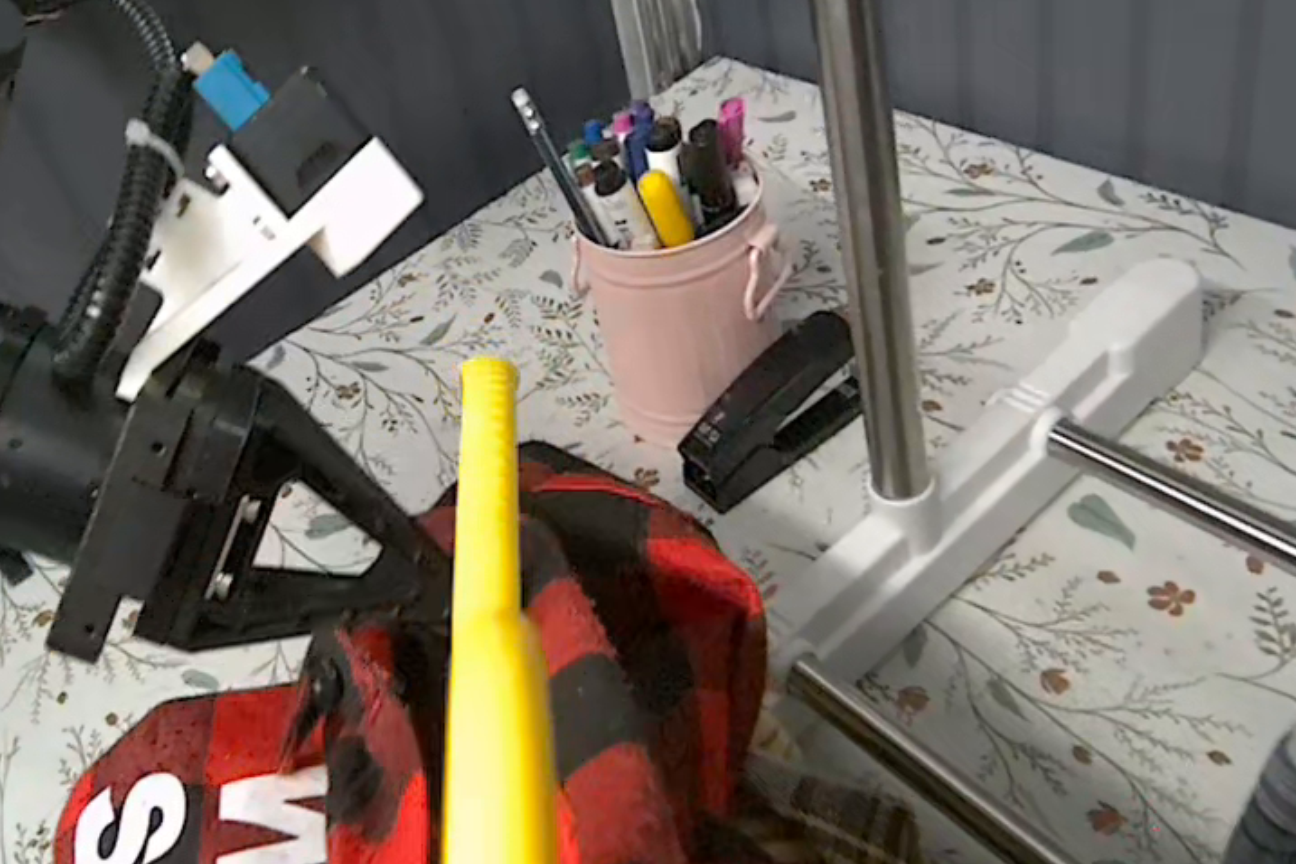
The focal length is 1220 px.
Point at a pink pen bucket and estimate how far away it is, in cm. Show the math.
Position in the image: (685, 304)
Edge pixels: (604, 350), (775, 299)
Size in pixels = sqrt((775 - 604)**2 + (350 - 299)**2) = 178 px
Actual size ~ 8.6 cm
Depth = focal length * actual size / size in pixels = 1220 * 8.6 / 178 = 58.9 cm
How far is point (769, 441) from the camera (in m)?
0.587
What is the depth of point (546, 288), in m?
0.770
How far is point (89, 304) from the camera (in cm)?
30.3
